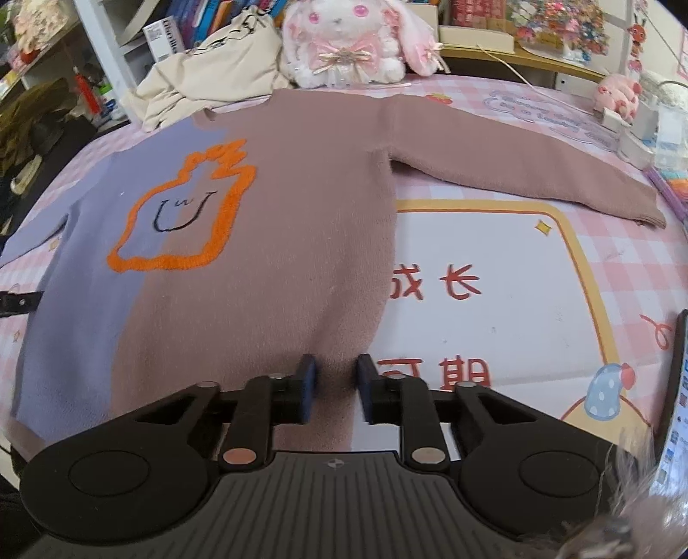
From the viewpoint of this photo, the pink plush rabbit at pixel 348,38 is 32 centimeters away.
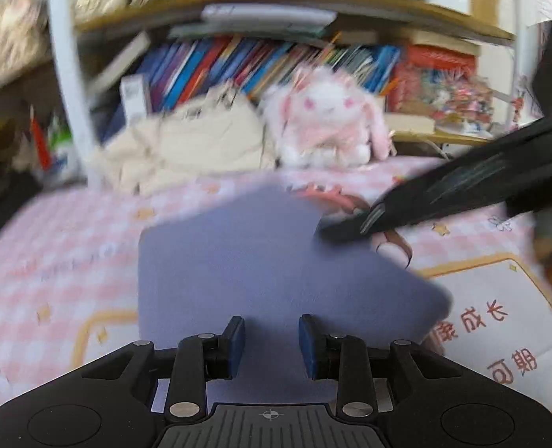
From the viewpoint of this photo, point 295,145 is 47 centimeters away.
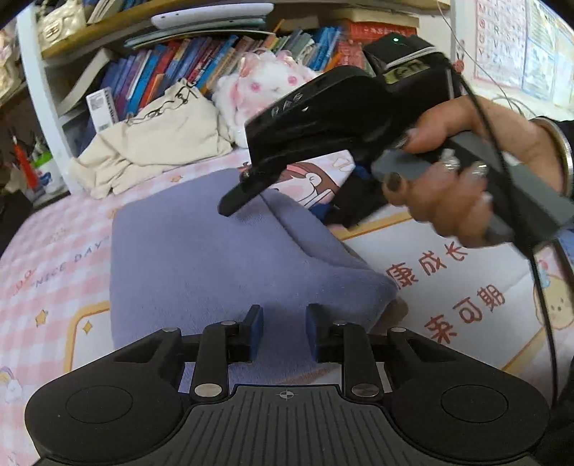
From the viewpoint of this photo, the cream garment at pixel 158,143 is 42 centimeters away.
